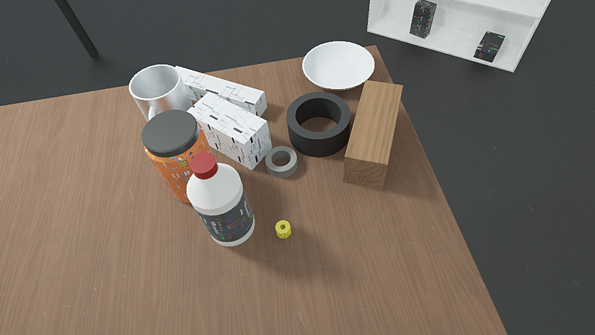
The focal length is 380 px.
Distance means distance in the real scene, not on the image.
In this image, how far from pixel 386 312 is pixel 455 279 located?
104mm

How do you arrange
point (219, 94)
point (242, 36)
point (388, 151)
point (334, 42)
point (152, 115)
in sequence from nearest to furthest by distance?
point (388, 151), point (152, 115), point (219, 94), point (334, 42), point (242, 36)

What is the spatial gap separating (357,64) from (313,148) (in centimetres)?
23.6

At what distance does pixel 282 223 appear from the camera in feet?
1.785

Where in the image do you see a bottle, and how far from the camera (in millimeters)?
(220, 200), 454 millimeters

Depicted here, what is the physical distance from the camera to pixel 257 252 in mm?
539

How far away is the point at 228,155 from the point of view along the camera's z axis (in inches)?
25.09

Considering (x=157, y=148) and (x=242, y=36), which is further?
(x=242, y=36)

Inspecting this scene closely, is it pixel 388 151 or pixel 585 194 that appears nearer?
pixel 388 151

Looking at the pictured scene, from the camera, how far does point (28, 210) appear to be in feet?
1.996

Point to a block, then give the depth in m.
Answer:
(372,135), 0.559 m

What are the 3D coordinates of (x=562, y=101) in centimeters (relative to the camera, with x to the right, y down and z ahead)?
(119.5, -29.8, 168.9)

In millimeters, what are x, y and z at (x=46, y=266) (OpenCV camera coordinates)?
(-369, 145, 550)

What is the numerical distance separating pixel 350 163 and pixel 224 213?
0.650ft

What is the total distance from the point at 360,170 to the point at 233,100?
267 millimetres

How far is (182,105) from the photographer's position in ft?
2.124

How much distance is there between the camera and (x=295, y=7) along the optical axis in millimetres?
2255

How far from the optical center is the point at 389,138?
21.78 inches

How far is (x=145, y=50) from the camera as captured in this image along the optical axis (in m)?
2.118
